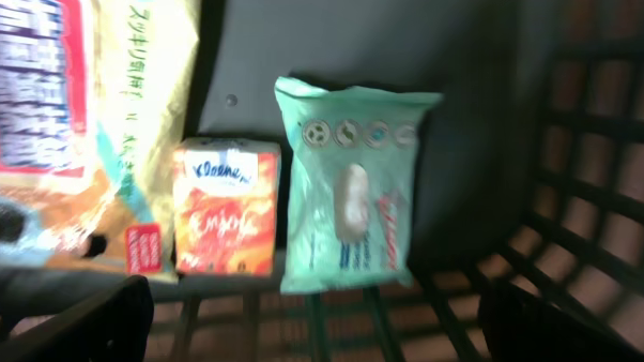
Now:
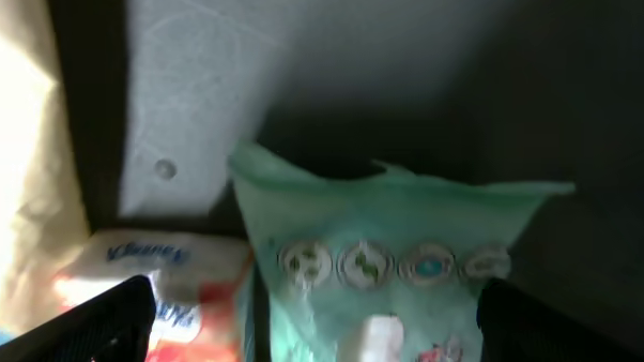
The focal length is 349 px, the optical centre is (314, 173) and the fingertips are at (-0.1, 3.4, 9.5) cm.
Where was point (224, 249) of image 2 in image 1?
[265, 143]
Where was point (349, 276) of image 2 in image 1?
[339, 139]
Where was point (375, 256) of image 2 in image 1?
[351, 127]
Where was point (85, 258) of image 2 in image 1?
[188, 144]
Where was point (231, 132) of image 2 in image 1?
[269, 79]
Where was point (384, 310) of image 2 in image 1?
[353, 160]
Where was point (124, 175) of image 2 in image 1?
[206, 105]
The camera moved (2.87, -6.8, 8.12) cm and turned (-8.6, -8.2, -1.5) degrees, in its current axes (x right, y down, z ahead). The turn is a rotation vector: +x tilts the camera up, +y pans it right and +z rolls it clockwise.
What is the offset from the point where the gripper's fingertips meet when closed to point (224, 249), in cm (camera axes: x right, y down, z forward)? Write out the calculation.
Match in image 1: (265, 143)
Lens distortion: small
Without the rotation = (265, 143) rotated by (8.6, 8.2, 1.5) degrees = (316, 89)
Disparity in y = 89 − 249 = -160 px
Pixels from centre = 89 − 173 = -84 px
Depth = (focal length × move down − pixels from centre × move ahead) / disparity = (349 × (-6.8) − (-84) × 8.12) / (-160) = (-2373.2 − (-682.08)) / (-160) = -1691.12 / (-160) = 10.6 cm
Right of the camera = (x − centre x) × depth / focal length = (224 − 314) × 10.6 / 349 = -2.7 cm
Down from the camera = (y − centre y) × depth / focal length = (249 − 173) × 10.6 / 349 = 2.3 cm
From the fingertips = (right, down, depth) − fingertips = (-2.7, 2.3, 10.6) − (-0.1, 3.4, 9.5) = (-2.6, -1.1, 1.1) cm
Between the fingers? maybe
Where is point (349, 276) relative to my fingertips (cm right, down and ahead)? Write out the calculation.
Match in image 1: (339, 139)
Lens distortion: small
Without the rotation = (339, 139) rotated by (8.6, 8.2, 1.5) degrees = (393, 85)
Disparity in y = 85 − 276 = -191 px
Pixels from centre = 85 − 173 = -88 px
Depth = (focal length × move down − pixels from centre × move ahead) / disparity = (349 × (-6.8) − (-88) × 8.12) / (-191) = (-2373.2 − (-714.56)) / (-191) = -1658.64 / (-191) = 8.7 cm
Right of the camera = (x − centre x) × depth / focal length = (349 − 314) × 8.7 / 349 = 0.9 cm
Down from the camera = (y − centre y) × depth / focal length = (276 − 173) × 8.7 / 349 = 2.6 cm
From the fingertips = (right, down, depth) − fingertips = (0.9, 2.6, 8.7) − (-0.1, 3.4, 9.5) = (1.0, -0.8, -0.8) cm
Between the fingers? maybe
